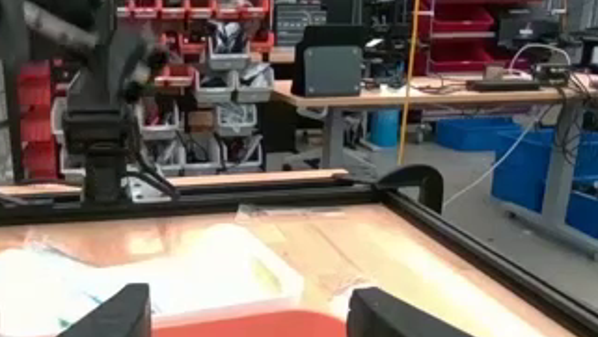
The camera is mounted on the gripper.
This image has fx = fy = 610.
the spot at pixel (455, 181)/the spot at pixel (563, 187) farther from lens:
the spot at pixel (455, 181)
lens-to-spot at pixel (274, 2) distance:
2.45m
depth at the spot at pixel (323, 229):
0.74m
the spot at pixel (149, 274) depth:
0.58m
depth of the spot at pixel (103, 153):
0.72m
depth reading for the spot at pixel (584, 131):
3.38m
